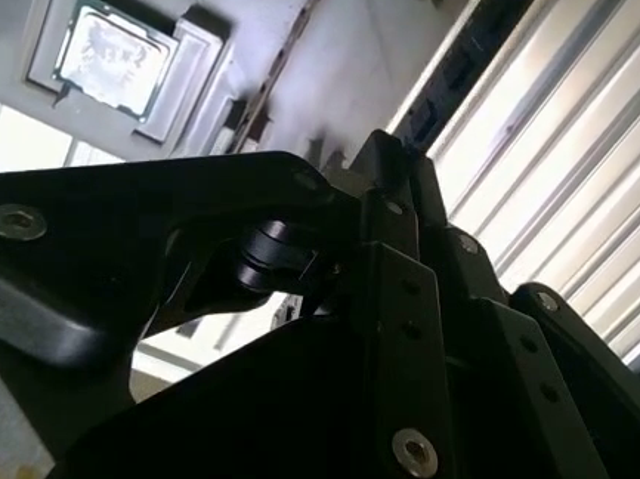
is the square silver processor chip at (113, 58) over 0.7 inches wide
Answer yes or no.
Yes
